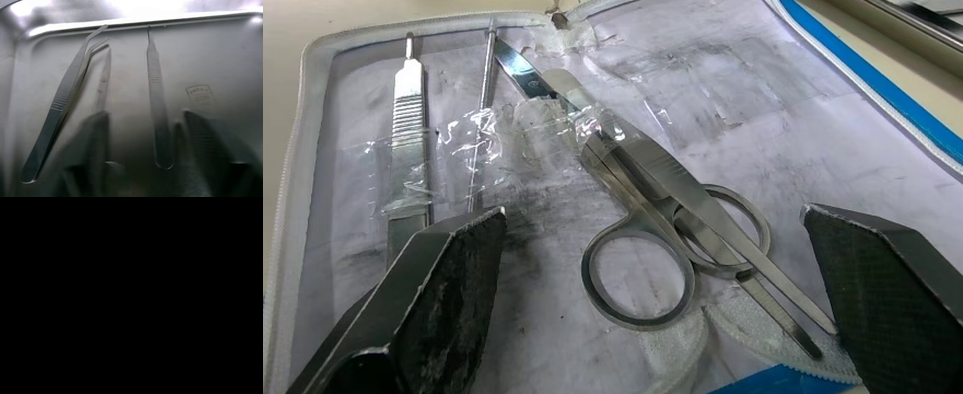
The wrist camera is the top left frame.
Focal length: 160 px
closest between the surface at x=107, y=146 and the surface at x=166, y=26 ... The surface at x=107, y=146.
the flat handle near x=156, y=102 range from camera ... 11.7 cm.
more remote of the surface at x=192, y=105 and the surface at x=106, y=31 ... The surface at x=106, y=31.
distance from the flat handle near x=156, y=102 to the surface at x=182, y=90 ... 2.4 cm.
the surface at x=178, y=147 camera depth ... 9.7 cm.
